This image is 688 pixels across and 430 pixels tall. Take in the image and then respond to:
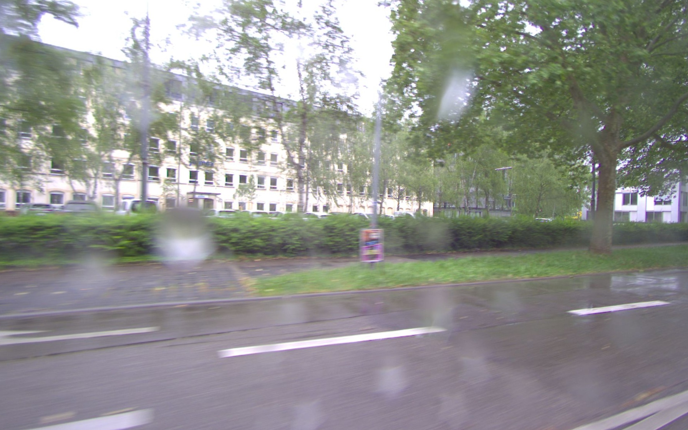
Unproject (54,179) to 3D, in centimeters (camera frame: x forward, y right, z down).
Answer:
(4380, -3321, -388)

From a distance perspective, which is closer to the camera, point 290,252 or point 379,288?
point 379,288

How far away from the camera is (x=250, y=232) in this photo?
1301cm

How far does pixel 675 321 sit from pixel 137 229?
12.8 meters

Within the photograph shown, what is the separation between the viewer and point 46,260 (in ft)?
33.8

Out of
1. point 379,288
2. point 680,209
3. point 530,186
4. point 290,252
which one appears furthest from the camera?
point 680,209

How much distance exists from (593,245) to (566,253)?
7.13 ft

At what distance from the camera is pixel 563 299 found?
7715 millimetres

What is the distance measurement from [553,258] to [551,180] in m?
40.0

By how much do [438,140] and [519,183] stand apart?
36.3 metres

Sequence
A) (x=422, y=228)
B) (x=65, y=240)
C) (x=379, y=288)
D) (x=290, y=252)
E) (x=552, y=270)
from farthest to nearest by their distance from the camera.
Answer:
(x=422, y=228), (x=290, y=252), (x=552, y=270), (x=65, y=240), (x=379, y=288)

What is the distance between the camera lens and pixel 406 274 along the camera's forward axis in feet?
31.8

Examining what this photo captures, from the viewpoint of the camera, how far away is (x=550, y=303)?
7427 mm

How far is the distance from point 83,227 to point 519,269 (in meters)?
12.9

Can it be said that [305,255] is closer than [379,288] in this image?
No

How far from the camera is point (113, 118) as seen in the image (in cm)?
2463

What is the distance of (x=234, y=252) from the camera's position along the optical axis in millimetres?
12867

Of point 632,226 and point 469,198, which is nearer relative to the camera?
point 632,226

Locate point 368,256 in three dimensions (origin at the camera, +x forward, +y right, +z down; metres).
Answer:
(10.32, 0.66, 1.08)

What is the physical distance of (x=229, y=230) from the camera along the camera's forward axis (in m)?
12.7

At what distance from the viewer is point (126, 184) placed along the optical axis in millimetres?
48032

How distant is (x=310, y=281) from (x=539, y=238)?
18.7 meters

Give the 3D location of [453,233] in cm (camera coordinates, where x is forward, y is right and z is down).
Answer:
(1862, 541, 87)
